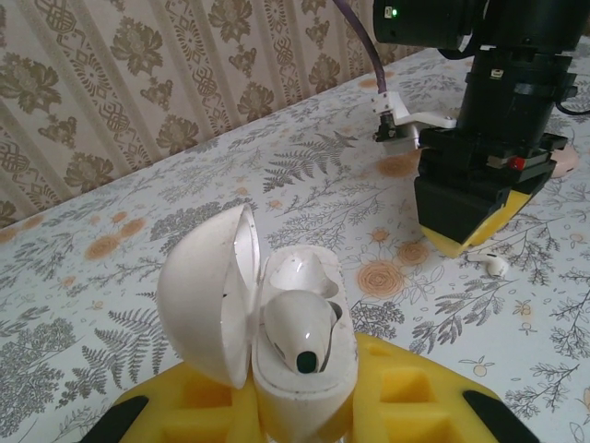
Seen from the camera, the point at x=512, y=62 lies at a depth of 21.9 centimeters.
Seen from the camera, the charging case seen at x=286, y=369 lies at a depth of 6.3 centimeters.
Seen from the camera, the point at x=210, y=40 lies at a depth of 52.6 centimeters.
Seen from the camera, the point at x=525, y=175 lies at a depth of 23.3 centimeters.
Seen from the camera, the point at x=15, y=245 lies at a depth of 46.8 centimeters.
Seen from the camera, the point at x=31, y=188 lies at a depth of 50.4 centimeters.
The estimated depth of the point at x=553, y=423 from the camera is 21.4 centimeters.
